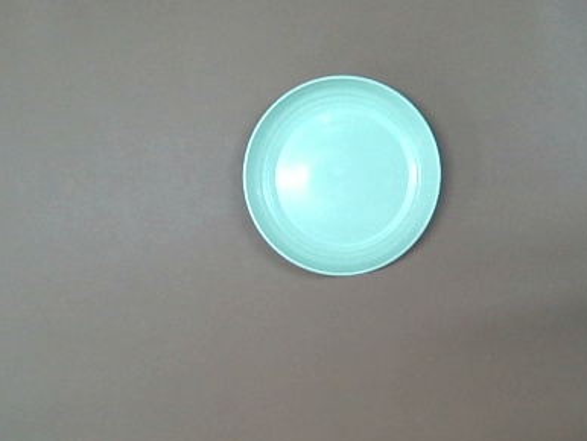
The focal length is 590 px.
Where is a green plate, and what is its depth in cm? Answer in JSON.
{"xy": [344, 174], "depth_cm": 61.5}
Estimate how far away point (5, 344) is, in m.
0.673
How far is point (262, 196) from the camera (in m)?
0.616
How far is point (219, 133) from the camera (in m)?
0.624
